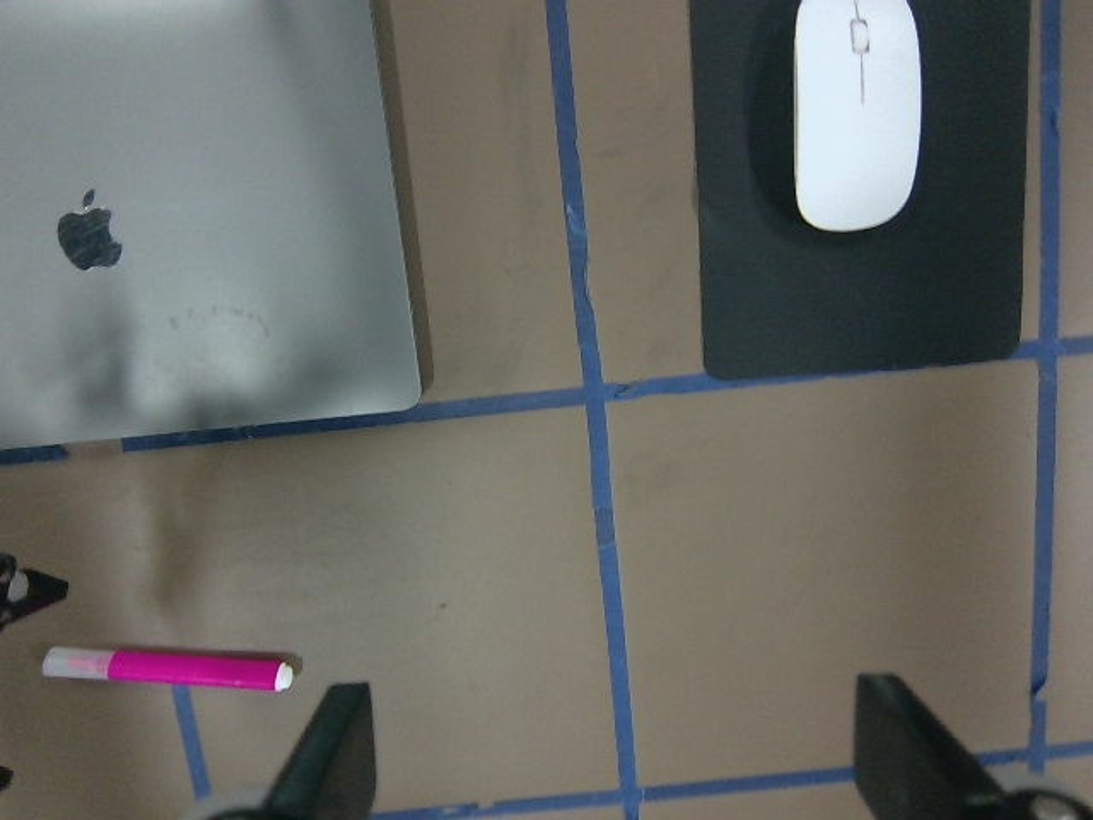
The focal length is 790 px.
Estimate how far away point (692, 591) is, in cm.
43.7
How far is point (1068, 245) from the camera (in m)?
0.40
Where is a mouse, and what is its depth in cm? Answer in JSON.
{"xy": [856, 46], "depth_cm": 36.3}
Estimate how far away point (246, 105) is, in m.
0.38
